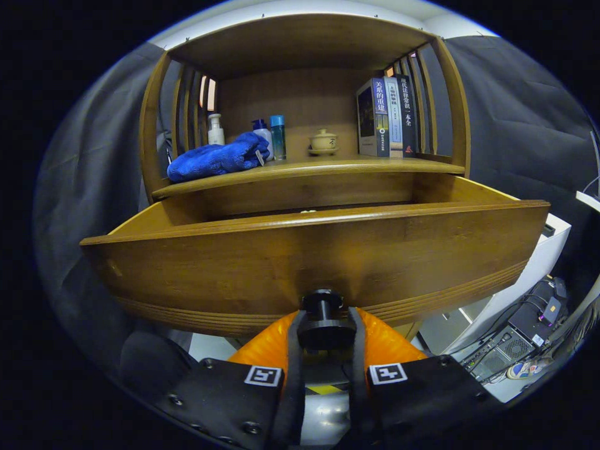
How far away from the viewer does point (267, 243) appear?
12.5 centimetres

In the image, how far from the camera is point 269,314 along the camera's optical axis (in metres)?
0.15

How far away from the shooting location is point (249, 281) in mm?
137

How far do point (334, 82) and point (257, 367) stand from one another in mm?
752

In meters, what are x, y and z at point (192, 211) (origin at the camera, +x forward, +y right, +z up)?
(0.405, -0.238, 0.035)

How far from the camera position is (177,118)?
0.34 m

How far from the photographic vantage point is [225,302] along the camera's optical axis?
0.485ft

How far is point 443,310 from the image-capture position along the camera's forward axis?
0.14 metres

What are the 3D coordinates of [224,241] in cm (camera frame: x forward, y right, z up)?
(12.5, -4.9, -1.2)

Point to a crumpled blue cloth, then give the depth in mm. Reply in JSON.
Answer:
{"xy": [216, 159], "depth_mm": 318}

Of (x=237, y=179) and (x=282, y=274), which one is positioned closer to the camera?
(x=282, y=274)

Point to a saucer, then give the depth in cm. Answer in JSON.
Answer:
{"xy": [324, 152], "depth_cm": 53.0}

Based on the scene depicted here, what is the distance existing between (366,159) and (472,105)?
1.16 m

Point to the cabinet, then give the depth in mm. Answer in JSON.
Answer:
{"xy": [304, 94], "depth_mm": 528}

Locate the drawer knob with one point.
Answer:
(322, 319)

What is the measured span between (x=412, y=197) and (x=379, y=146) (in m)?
0.16

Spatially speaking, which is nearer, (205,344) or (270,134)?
(270,134)

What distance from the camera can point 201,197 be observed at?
0.43 m

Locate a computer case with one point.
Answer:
[513,340]

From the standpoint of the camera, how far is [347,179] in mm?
411

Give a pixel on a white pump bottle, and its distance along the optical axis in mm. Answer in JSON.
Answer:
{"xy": [215, 130], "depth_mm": 488}

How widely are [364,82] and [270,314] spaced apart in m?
0.75

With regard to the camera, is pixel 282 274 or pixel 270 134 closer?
pixel 282 274
